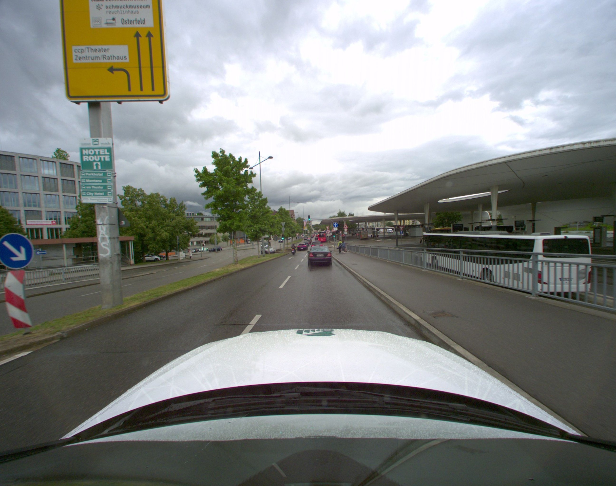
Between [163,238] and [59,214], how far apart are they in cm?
4083

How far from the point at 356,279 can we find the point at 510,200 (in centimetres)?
3449

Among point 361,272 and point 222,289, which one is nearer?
point 222,289

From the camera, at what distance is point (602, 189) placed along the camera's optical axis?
23.4 metres

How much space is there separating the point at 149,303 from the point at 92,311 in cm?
113

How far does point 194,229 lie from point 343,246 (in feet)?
98.2

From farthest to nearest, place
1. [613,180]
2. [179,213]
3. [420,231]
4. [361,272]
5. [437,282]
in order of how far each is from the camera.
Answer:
1. [420,231]
2. [179,213]
3. [613,180]
4. [361,272]
5. [437,282]

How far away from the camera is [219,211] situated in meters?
15.3

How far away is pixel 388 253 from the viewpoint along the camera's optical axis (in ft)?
49.2

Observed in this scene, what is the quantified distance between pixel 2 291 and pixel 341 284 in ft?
51.8

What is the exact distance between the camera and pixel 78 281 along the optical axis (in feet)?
46.2

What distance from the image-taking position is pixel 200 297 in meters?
6.90

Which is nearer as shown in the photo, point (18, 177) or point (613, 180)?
point (613, 180)

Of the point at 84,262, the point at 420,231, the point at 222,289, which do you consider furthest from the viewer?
the point at 420,231

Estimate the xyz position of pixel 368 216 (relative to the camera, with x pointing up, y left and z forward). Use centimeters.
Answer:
(773, -1767, 7242)

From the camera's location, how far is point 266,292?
23.7 ft

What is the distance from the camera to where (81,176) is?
5439mm

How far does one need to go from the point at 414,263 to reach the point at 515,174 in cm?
1098

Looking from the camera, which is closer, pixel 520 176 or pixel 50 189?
pixel 520 176

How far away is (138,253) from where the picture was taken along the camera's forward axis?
34.3 metres

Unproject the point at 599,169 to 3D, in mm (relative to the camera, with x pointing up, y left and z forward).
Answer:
(4408, -17624, 14147)

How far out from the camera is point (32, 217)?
4850cm

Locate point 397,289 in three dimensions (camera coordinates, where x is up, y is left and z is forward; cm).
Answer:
(-134, -243, 659)
